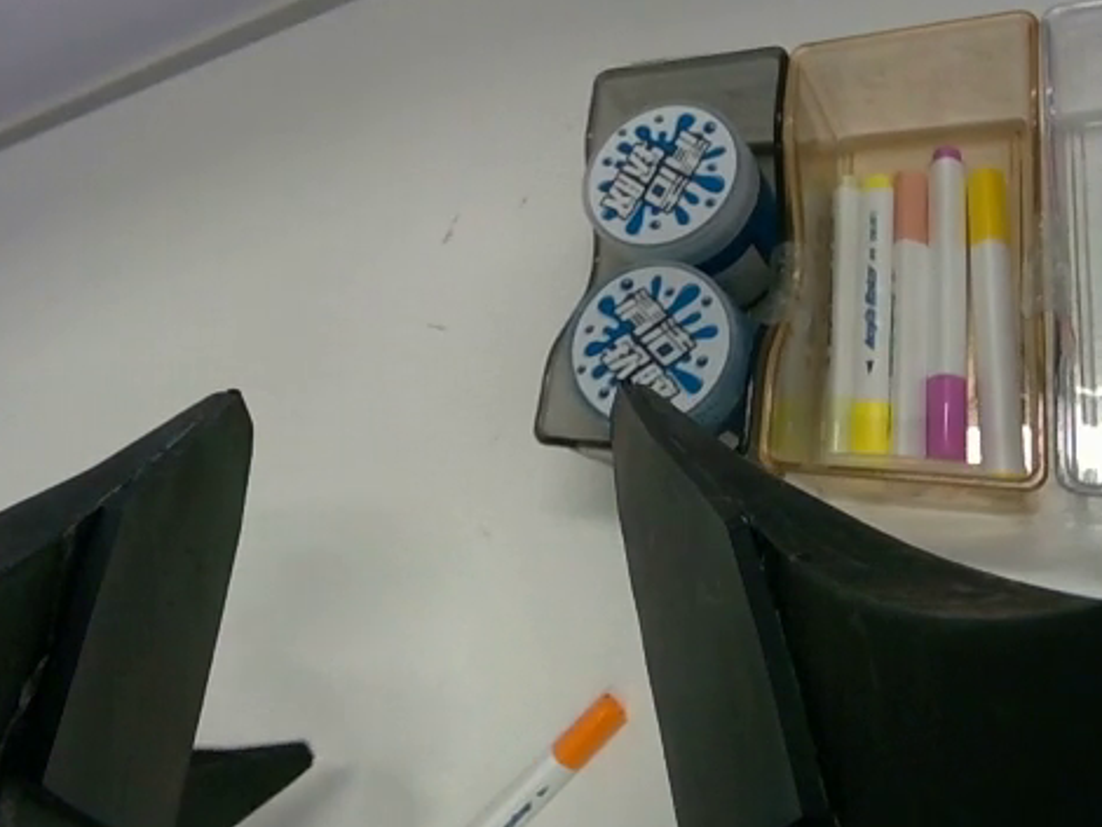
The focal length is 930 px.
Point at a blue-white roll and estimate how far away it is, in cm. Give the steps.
Position in the image: (674, 193)
Endpoints: (595, 152), (777, 229)
Apparent size = √((777 - 595)² + (229 - 152)²) = 198 px
True size ≈ 7.4 cm
Depth = focal length × true size / apparent size = 930 × 7.4 / 198 = 34.8 cm
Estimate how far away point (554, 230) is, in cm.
44.9
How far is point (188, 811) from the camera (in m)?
0.344
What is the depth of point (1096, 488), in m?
0.281
